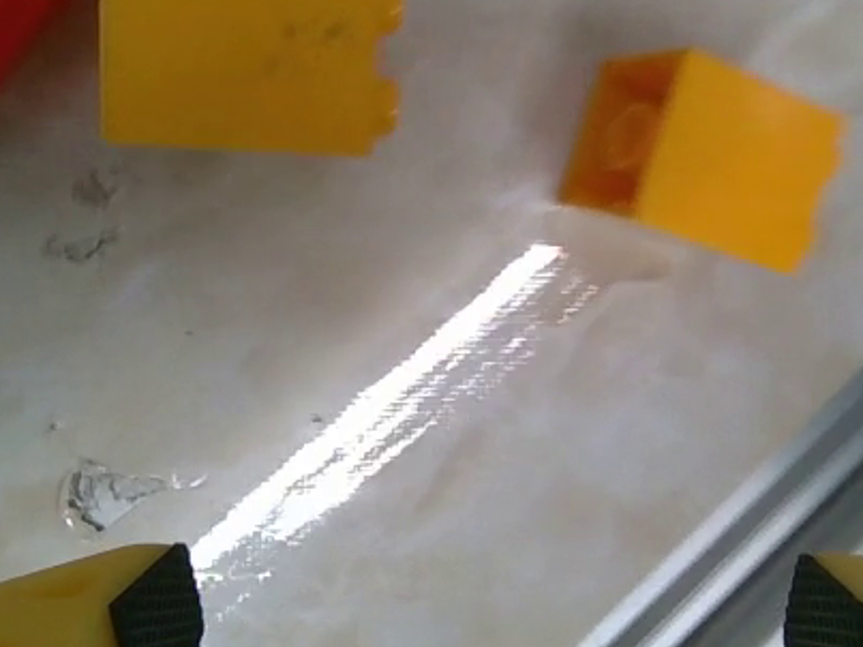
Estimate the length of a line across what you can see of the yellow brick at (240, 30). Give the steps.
Actual size ≈ 3.8 cm
Endpoints: (102, 22), (377, 39)
Size in pixels = sqrt((377 - 102)^2 + (39 - 22)^2) = 276 px
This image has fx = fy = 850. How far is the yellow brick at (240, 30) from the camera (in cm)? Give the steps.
Depth = focal length * actual size / size in pixels = 850 * 3.8 / 276 = 11.7 cm
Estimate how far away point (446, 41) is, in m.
0.162
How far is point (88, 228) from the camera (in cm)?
14.6
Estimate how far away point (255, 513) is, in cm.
16.5
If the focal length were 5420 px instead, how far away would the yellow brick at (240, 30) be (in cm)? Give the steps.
Depth = focal length * actual size / size in pixels = 5420 * 3.8 / 276 = 74.6 cm
